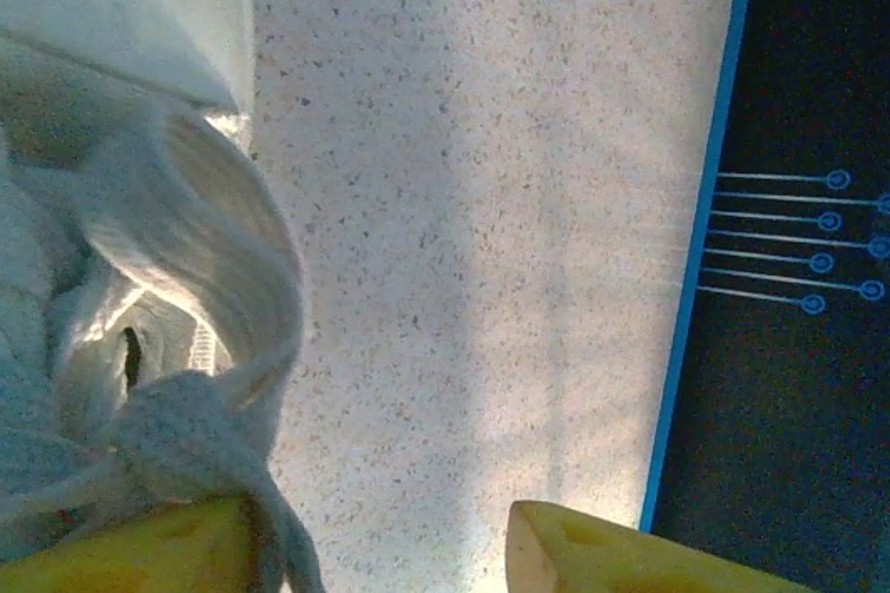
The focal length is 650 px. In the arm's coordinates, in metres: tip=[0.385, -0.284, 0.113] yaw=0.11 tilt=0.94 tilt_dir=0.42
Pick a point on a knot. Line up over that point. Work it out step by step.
Knot: at (179, 438)
Going straight down, the gripper lands at: (50, 382)
Offset right in the image: about -0.020 m, ignoring height (the point only appears right of the landing spot because of the viewpoint)
Offset up in the image: about 0.017 m, ignoring height (the point only appears below the landing spot because of the viewpoint)
Image right, in the arm's axes = (cos(yaw), sin(yaw)) = (cos(0.11), sin(0.11)) = (0.994, 0.110)
Image up, in the arm's axes = (-sin(yaw), cos(yaw)) = (-0.110, 0.994)
Move = offset right * image right + offset up * image up = -0.020 * (0.994, 0.110) + 0.017 * (-0.110, 0.994) = (-0.022, 0.015) m
Target = tip + move = (0.385, -0.284) + (-0.022, 0.015) = (0.363, -0.269) m
Length of the move = sqrt((-0.022)^2 + 0.015^2) = 0.027 m
Lined up already (within 0.02 m)? 0.027 >= 0.02, so no
